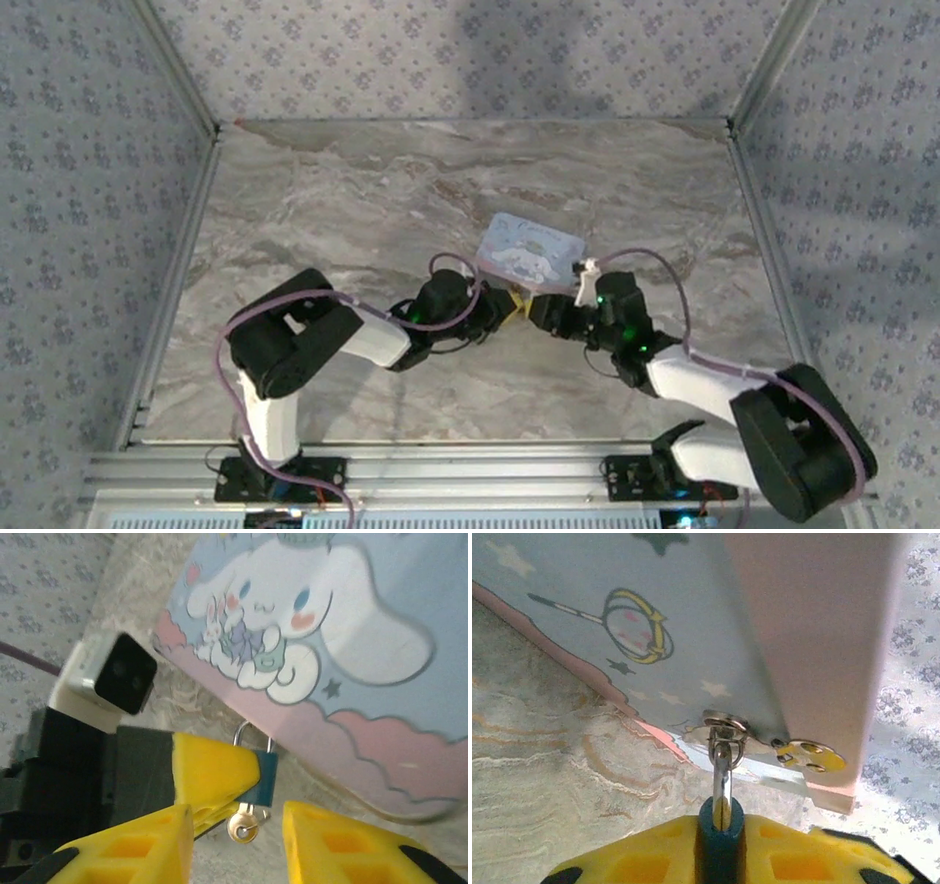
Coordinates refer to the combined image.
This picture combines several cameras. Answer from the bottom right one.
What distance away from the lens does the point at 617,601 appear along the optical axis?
50mm

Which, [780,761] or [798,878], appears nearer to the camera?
[798,878]

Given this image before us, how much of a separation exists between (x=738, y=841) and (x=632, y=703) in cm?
4.7

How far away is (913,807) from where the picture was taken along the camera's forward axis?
1245mm

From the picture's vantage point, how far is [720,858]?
0.250 ft

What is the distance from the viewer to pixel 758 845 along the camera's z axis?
7.1cm

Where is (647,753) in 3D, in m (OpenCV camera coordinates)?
(-0.022, 0.017, 0.132)

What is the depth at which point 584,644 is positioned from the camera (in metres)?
0.07

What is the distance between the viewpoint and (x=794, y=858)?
0.07 meters

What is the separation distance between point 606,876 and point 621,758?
59 mm

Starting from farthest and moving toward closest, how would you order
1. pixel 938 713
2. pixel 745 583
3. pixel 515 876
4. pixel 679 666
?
pixel 938 713 > pixel 515 876 > pixel 679 666 > pixel 745 583

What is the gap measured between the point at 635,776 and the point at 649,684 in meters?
0.06

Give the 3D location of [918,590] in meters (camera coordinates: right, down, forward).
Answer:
(0.347, -0.193, 0.542)

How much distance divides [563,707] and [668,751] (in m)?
0.06

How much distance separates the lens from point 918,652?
4.035ft

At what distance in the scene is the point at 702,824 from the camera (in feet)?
0.26

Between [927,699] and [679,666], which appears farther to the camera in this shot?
[927,699]
